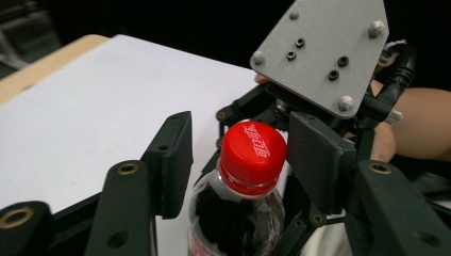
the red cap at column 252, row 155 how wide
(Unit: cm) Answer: 2.9 centimetres
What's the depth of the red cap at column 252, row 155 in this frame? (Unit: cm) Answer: 10.3 centimetres
